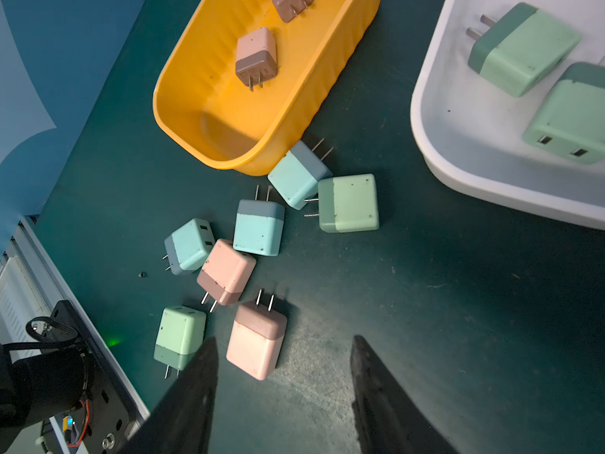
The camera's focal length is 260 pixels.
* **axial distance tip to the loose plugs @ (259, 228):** 14.4 cm
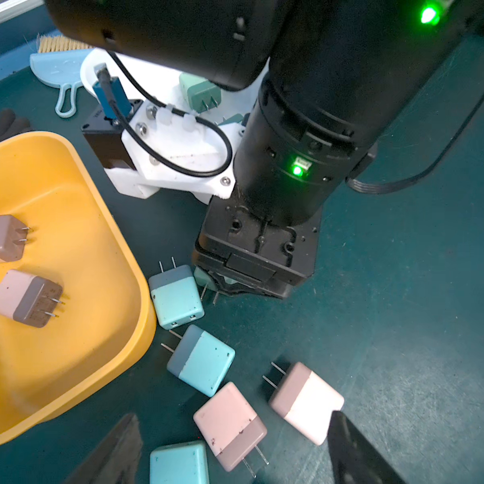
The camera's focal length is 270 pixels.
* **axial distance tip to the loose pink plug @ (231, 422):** 6.7 cm
